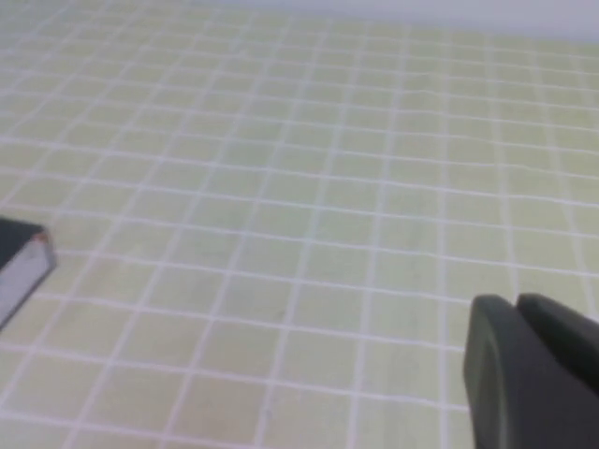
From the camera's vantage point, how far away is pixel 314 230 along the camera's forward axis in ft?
1.471

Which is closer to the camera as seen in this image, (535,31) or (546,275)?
(546,275)

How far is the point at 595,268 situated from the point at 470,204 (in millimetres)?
106

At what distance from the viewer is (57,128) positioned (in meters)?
0.543

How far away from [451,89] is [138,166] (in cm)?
34.4

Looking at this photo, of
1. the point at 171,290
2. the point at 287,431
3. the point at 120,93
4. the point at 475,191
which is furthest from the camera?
the point at 120,93

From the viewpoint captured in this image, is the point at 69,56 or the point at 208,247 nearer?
the point at 208,247

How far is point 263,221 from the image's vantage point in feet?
1.493

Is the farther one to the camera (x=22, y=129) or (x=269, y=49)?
(x=269, y=49)

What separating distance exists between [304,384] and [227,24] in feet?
1.755

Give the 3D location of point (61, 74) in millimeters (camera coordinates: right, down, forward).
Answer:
(-256, -176, 620)

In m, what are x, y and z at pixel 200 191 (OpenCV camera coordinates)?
(-0.082, -0.039, 0.481)

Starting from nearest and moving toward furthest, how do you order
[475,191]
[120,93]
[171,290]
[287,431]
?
[287,431], [171,290], [475,191], [120,93]

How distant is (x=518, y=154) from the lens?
1.746ft

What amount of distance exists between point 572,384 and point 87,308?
367 mm

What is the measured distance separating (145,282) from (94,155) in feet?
0.560

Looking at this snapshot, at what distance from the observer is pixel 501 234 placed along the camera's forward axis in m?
0.450

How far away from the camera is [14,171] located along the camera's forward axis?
1.620 feet

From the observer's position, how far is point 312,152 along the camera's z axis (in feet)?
1.731

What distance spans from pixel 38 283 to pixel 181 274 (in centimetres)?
9.5

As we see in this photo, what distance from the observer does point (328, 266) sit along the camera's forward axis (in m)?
0.419

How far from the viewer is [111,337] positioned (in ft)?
1.204

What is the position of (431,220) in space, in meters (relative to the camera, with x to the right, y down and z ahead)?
(0.109, -0.013, 0.461)
